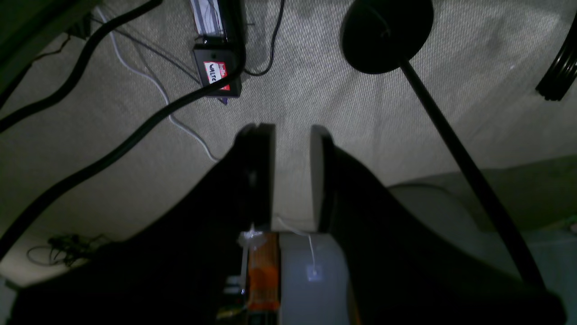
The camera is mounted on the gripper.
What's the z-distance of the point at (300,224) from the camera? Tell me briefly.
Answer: 1.40 metres from the camera.
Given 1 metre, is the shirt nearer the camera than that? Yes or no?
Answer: I don't see the shirt anywhere in the frame.
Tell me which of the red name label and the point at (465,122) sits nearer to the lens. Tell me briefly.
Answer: The red name label is closest.
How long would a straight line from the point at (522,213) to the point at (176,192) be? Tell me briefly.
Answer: They're about 1.82 metres apart.
